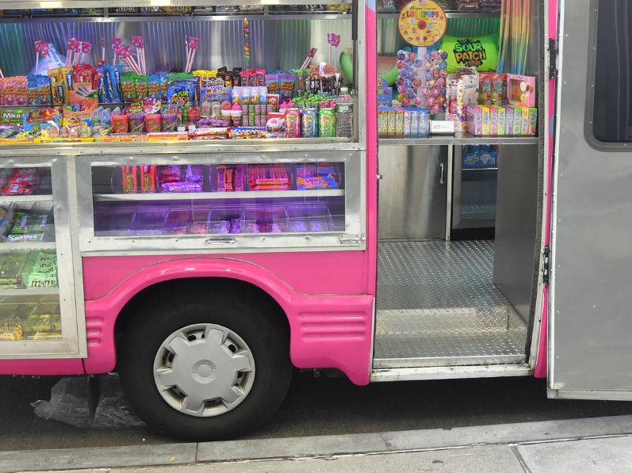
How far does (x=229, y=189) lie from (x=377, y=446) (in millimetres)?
1416

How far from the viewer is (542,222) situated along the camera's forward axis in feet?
13.3

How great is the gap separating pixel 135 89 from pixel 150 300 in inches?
47.0

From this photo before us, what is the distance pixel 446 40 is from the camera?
21.3ft

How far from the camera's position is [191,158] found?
3.80m

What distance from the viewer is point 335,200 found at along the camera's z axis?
396 centimetres

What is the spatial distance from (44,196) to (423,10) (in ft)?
6.95

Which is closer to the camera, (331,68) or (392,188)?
(331,68)

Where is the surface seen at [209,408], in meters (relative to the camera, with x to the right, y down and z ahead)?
(-0.53, 0.85, 4.12)

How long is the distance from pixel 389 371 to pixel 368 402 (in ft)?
2.09

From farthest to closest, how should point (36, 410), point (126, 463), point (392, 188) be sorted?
point (392, 188)
point (36, 410)
point (126, 463)

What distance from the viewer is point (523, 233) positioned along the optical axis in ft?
15.7

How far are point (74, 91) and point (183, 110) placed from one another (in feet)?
2.06

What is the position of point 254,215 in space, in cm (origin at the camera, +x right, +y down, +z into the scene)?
(-31, -11, 405)

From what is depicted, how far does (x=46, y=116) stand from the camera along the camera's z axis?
4131 millimetres

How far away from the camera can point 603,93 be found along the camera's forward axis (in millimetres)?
3884

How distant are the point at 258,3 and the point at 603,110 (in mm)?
1728

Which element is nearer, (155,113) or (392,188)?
(155,113)

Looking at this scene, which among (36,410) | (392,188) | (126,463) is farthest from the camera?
(392,188)

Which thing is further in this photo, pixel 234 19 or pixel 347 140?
pixel 234 19

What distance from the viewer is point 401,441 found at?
13.2 ft

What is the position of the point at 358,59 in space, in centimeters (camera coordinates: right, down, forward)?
(20, -83, 378)

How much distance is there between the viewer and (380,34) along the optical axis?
5807 millimetres
